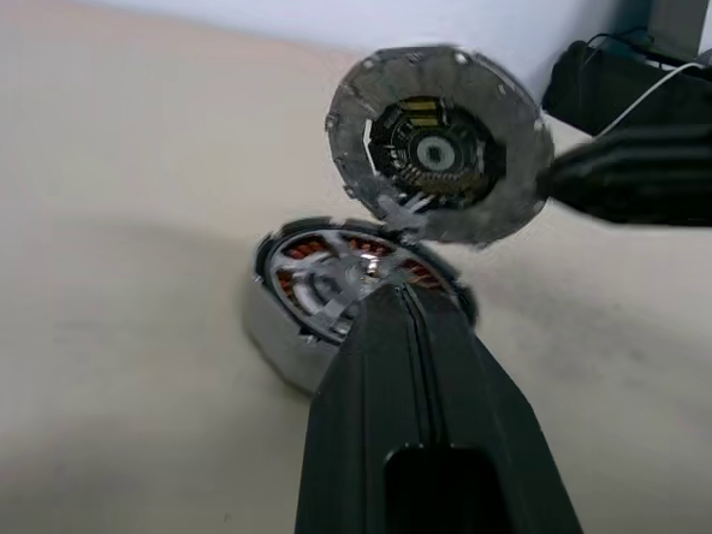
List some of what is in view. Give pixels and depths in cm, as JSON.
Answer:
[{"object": "lid", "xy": [439, 150], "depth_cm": 15.7}]

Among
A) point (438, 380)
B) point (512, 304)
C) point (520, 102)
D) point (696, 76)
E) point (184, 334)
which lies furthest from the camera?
point (696, 76)

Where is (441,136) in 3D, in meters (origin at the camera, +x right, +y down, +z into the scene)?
(0.028, -0.043, 0.153)

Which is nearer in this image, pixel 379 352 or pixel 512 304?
pixel 379 352

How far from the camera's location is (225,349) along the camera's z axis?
17.8 centimetres

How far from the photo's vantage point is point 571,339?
247mm

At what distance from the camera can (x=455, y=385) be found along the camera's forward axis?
6.5 centimetres

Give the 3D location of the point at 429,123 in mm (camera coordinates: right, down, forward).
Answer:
(24, -46, 151)

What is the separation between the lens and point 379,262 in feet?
0.615

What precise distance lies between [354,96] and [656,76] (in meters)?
0.860

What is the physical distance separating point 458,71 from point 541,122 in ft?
0.093

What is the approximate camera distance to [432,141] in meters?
0.156

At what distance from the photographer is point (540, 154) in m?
0.142

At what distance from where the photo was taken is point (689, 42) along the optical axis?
0.852 metres

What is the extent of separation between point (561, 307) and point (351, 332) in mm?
224

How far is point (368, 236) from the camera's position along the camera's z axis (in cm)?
19.9

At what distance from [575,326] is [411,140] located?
162mm

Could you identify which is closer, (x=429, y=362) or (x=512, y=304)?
(x=429, y=362)
